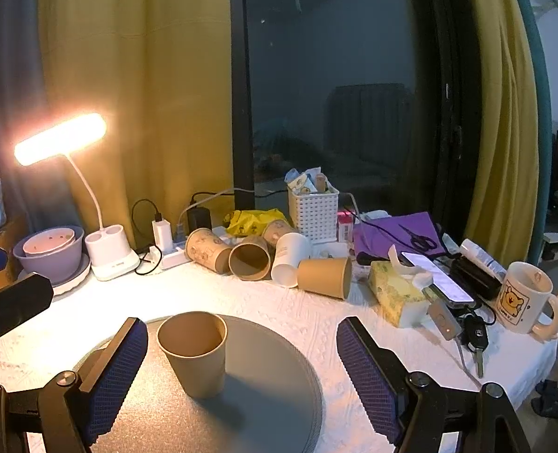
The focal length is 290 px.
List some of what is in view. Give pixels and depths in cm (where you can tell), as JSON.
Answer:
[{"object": "bear mug", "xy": [524, 298]}, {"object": "white basket", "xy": [314, 209], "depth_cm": 61.1}, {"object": "tissue pack", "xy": [397, 298], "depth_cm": 38.0}]

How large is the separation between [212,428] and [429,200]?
1149mm

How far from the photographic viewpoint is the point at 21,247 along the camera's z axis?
0.403 metres

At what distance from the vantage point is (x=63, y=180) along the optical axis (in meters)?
0.457

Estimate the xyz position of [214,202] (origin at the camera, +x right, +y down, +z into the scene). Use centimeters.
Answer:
(-14.1, -5.3, 62.1)

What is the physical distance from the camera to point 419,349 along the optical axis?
335mm

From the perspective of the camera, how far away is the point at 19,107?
0.350 m

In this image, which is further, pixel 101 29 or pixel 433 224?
pixel 433 224

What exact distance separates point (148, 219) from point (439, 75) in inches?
44.09

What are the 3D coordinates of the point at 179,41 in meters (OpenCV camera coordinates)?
(-0.174, -0.352, 0.436)

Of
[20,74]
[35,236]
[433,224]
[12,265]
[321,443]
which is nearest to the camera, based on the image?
[321,443]

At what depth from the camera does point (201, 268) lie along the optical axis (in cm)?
54.3

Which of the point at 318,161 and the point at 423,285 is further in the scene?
the point at 318,161

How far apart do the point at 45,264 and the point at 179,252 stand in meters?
0.274

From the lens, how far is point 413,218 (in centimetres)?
63.1

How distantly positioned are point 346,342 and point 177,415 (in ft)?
0.799

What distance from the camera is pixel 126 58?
1.432ft

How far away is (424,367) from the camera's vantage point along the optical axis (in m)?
0.303
